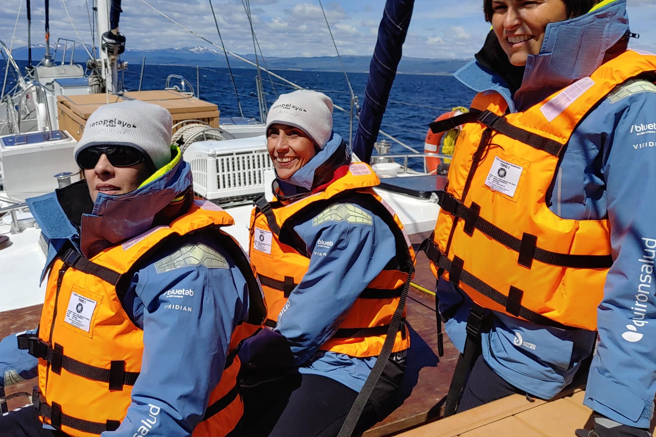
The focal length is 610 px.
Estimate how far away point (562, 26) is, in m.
1.036
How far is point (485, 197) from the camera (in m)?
1.156
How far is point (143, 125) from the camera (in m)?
1.208
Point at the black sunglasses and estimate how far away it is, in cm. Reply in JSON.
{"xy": [111, 156], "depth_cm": 120.8}
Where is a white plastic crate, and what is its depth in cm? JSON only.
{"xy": [229, 167], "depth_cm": 277.6}
